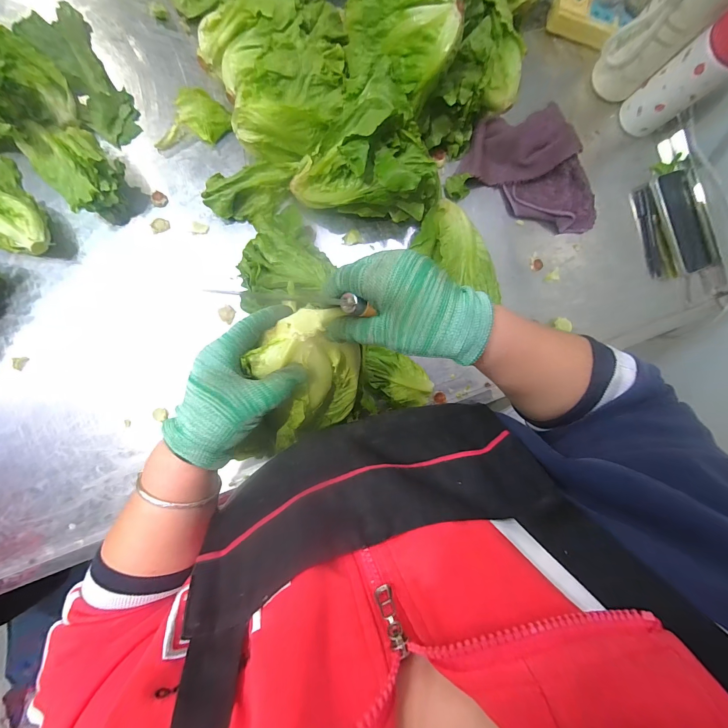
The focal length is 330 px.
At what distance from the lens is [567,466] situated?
0.200 metres

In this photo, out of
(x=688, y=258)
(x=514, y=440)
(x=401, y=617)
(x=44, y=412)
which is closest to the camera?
(x=401, y=617)

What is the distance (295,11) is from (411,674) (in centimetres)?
63.0

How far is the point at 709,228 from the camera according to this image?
53.6 cm

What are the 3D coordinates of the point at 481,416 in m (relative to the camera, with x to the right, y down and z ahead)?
(0.096, 0.043, 0.267)

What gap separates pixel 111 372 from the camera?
1.438 ft

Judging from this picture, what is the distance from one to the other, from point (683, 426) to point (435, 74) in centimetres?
41.4

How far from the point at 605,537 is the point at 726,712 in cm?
6.5

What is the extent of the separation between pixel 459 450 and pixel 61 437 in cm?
50.0

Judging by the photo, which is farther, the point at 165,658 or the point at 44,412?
the point at 44,412

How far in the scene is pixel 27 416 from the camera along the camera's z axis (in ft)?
1.381

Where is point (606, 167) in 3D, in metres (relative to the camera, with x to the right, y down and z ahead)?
(0.395, -0.321, 0.530)

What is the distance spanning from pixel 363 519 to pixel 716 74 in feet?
2.243

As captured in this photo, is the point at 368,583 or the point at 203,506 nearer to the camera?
the point at 368,583

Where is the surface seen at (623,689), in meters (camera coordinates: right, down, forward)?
(0.096, 0.121, 0.120)

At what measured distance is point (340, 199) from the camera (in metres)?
0.401

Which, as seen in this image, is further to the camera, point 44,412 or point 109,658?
point 44,412

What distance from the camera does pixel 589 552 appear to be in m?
0.171

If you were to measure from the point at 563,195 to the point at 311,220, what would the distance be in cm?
37.3

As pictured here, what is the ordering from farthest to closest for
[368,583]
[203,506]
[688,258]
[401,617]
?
[688,258] > [203,506] > [368,583] > [401,617]

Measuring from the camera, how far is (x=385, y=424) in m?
0.281

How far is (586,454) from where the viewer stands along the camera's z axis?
241 mm

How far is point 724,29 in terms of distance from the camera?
15.07 inches
